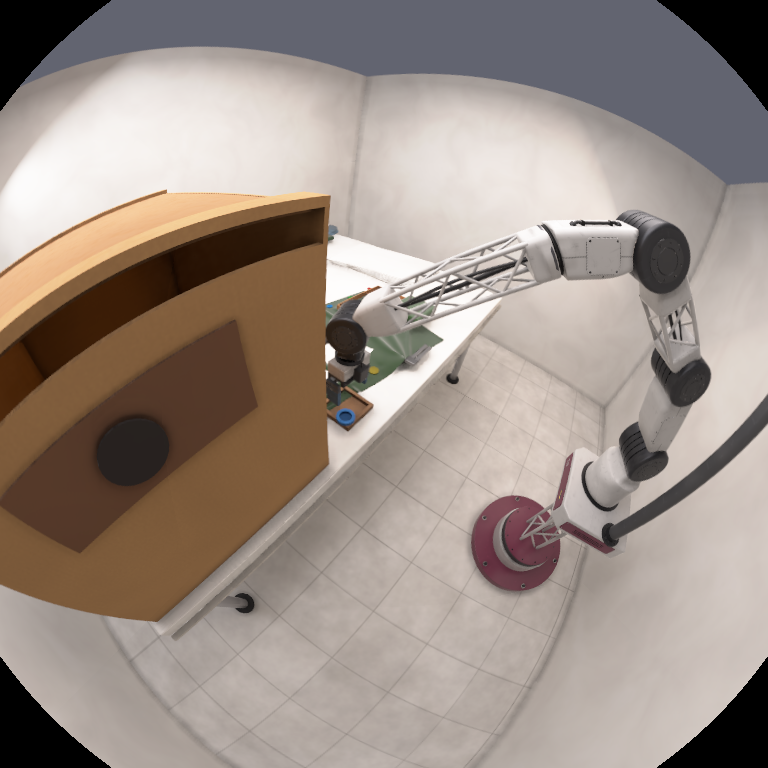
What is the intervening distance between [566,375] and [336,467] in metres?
2.410

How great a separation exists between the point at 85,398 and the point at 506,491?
1780 millimetres

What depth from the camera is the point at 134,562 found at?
0.246m

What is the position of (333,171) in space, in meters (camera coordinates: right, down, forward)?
(-0.487, -2.051, 2.175)

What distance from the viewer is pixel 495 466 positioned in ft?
5.287

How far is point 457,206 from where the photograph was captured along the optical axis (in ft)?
6.733

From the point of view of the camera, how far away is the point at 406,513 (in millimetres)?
1352

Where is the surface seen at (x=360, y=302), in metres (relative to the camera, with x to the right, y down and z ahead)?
(-0.050, -0.173, 0.585)

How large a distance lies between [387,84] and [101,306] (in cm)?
288.0

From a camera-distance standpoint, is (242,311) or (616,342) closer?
(242,311)

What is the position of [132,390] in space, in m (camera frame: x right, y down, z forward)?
(-0.232, 0.006, 0.190)

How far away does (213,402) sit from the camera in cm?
29.0

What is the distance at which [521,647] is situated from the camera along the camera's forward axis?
2.749 feet

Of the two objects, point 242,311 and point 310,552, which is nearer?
point 242,311

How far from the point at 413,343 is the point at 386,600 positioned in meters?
1.148

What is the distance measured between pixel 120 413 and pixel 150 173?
1967mm

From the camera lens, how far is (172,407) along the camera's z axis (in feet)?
0.788

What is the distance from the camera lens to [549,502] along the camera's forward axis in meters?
1.450

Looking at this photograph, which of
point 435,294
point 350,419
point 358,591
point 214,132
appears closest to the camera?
point 435,294

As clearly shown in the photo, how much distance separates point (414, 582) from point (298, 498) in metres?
0.876

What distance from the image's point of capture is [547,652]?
0.795 metres

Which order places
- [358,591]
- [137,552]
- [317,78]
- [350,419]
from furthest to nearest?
[317,78] → [358,591] → [350,419] → [137,552]
